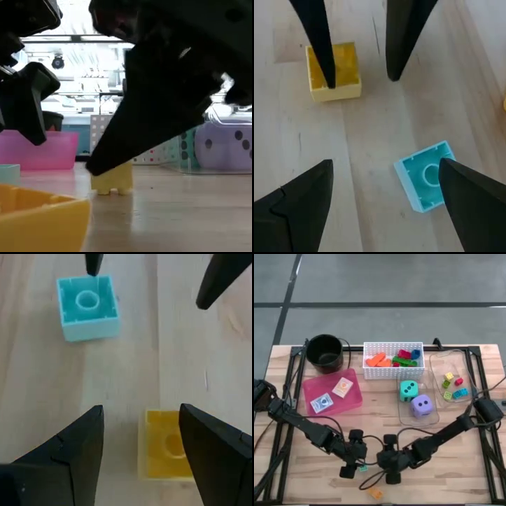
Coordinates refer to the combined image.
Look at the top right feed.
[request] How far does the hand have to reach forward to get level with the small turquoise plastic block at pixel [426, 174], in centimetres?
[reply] 1.8 cm forward.
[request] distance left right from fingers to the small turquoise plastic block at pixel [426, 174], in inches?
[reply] Approximately 0.9 in right.
